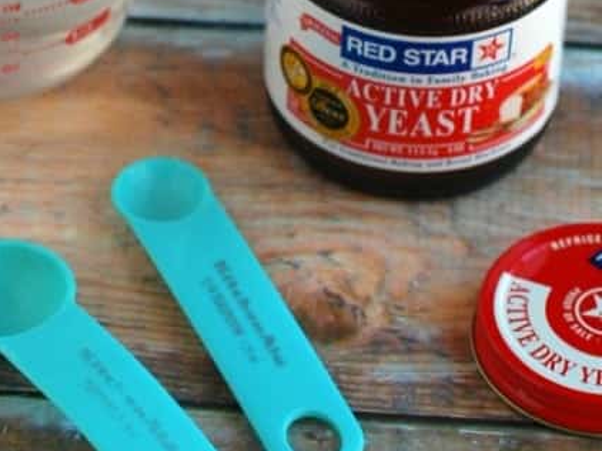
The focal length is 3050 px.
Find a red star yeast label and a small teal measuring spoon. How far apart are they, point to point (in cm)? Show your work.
Red star yeast label: at (411, 83), depth ≈ 60.7 cm
Small teal measuring spoon: at (96, 388), depth ≈ 59.4 cm
Offset in the image plane ≈ 8.7 cm
Depth offset = 60.7 - 59.4 = 1.3 cm
Distance = sqrt(offset in the image plane^2 + depth offset^2) = sqrt(8.7^2 + 1.3^2) = 8.8 cm
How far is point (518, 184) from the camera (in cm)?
64.3
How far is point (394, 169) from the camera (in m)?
0.63
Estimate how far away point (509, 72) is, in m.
0.61
